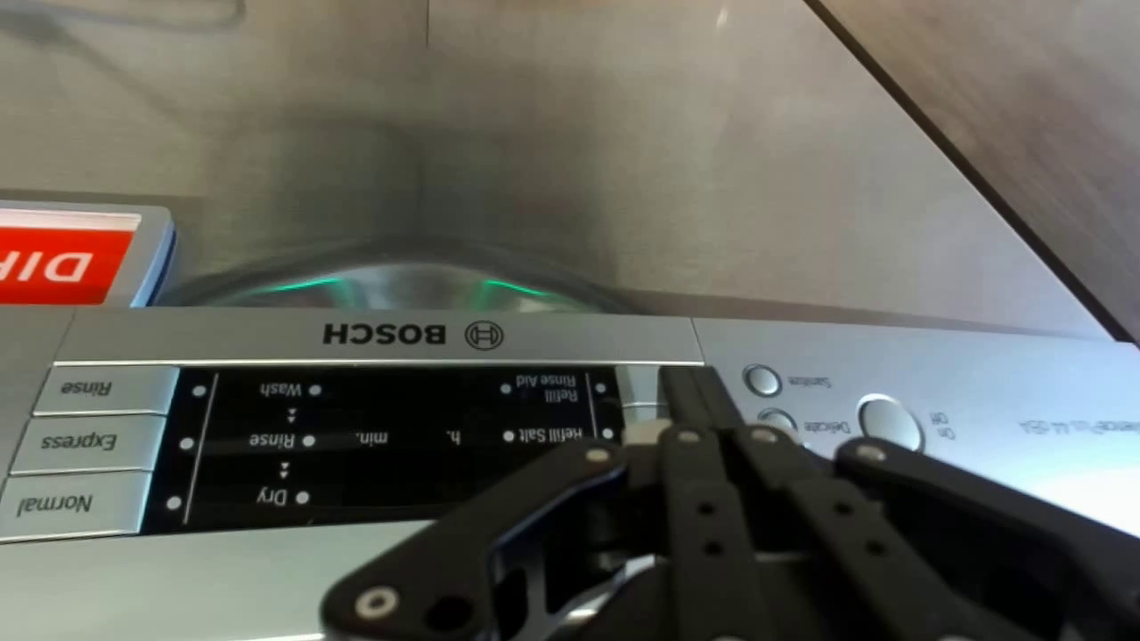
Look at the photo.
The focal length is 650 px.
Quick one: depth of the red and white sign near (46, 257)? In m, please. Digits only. 0.201
